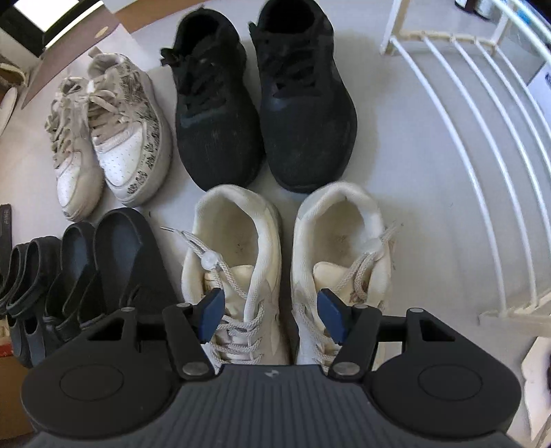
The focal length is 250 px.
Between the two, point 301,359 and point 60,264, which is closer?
point 301,359

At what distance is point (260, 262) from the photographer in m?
0.206

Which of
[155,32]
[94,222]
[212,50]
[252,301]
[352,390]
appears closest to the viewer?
[352,390]

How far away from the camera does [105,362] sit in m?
0.051

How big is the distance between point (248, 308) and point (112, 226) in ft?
0.749

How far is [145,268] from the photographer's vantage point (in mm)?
257

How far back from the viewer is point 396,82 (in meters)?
0.288

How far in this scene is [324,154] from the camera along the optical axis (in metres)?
0.237

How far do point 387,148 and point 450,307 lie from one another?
0.202m

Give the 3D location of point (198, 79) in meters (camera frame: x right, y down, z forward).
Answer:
(-0.081, -0.164, 0.232)

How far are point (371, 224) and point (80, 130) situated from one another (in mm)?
421

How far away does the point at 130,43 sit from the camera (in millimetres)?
419

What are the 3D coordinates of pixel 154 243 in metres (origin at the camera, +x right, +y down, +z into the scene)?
(-0.145, 0.013, 0.291)

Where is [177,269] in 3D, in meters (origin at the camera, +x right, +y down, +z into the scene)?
(-0.116, 0.044, 0.295)

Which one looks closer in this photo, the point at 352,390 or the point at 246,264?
the point at 352,390

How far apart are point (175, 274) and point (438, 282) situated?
12.15 inches

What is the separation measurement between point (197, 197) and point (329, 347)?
225mm

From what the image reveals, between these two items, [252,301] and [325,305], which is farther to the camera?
[252,301]

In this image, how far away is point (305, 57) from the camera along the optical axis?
0.211 meters

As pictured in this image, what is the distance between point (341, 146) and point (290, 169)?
0.191 feet

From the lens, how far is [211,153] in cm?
25.6

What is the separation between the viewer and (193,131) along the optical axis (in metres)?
0.257

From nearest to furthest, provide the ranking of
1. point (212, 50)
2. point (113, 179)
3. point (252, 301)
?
point (252, 301), point (212, 50), point (113, 179)
